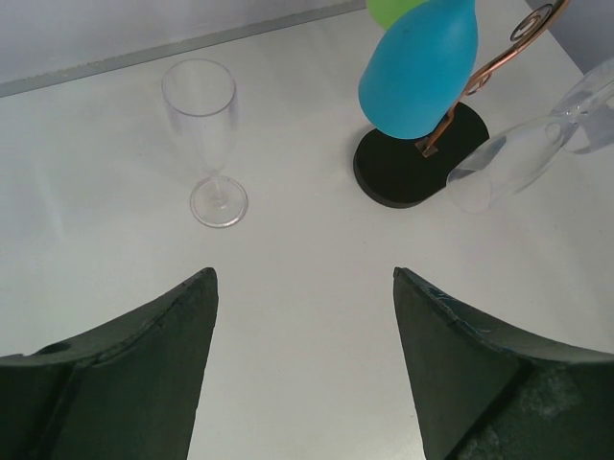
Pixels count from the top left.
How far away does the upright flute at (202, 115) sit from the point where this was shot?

roughly 26.3 centimeters

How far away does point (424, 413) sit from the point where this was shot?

roughly 11.2 centimeters

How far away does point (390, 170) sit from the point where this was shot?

roughly 50.0 centimeters

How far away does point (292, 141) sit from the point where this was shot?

roughly 51.2 centimeters

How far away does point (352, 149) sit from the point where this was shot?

roughly 52.3 centimeters

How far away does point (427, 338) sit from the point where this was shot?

roughly 10.8 centimeters

